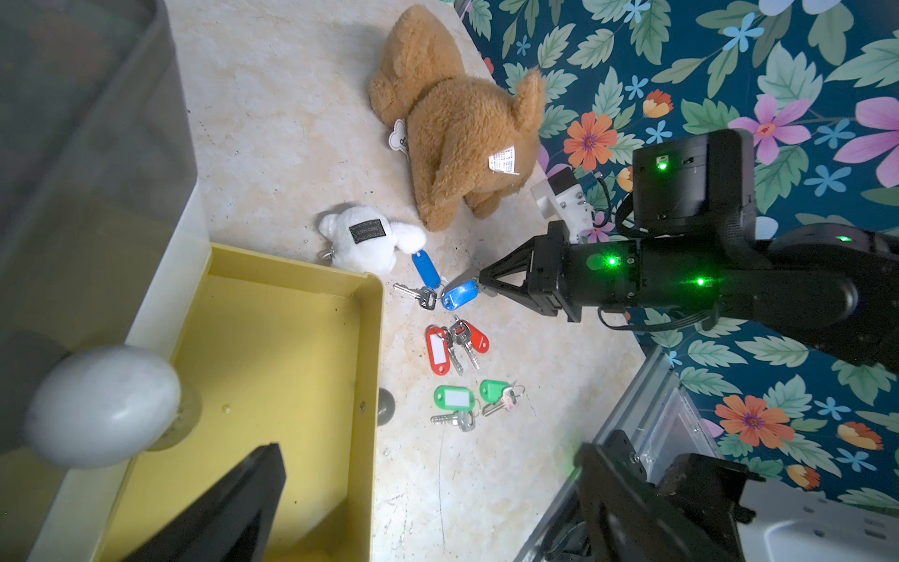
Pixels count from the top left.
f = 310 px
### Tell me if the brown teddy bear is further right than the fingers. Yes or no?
yes

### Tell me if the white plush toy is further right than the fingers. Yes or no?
no

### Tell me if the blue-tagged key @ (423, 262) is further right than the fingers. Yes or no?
no

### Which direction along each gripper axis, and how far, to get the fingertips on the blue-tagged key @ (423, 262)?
1.4 cm to the left, 5.8 cm down and 27.6 cm forward

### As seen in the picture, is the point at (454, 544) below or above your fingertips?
below

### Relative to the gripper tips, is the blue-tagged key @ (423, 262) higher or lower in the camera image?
higher

